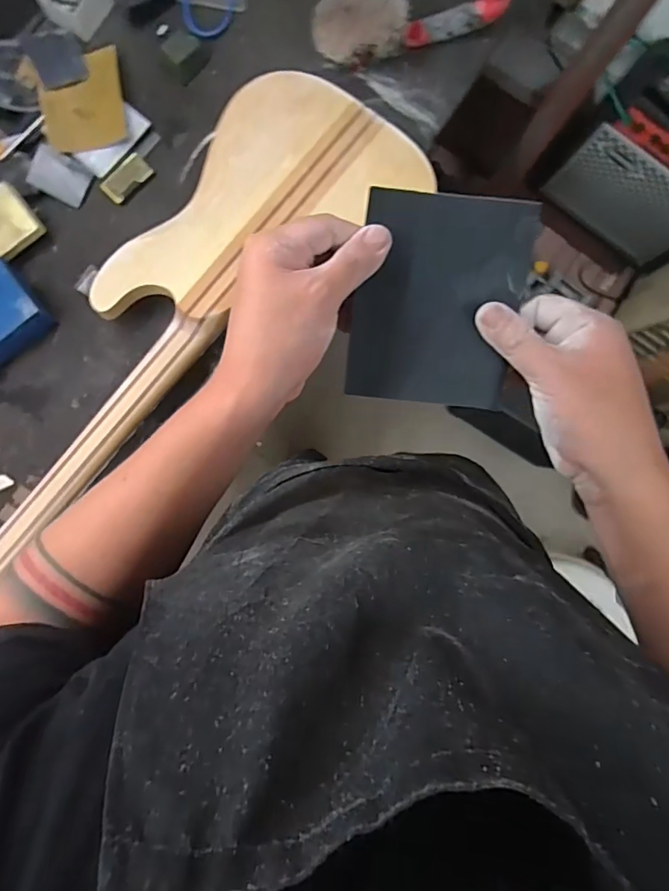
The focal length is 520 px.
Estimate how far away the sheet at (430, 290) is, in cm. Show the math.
Endpoints: (442, 194), (443, 406)
Real size ≈ 14.6 cm
Size in the image = √((443 - 442)² + (406 - 194)²) = 212 px
Depth = focal length · real size / size in the image = 520 · 14.6 / 212 = 35.8 cm
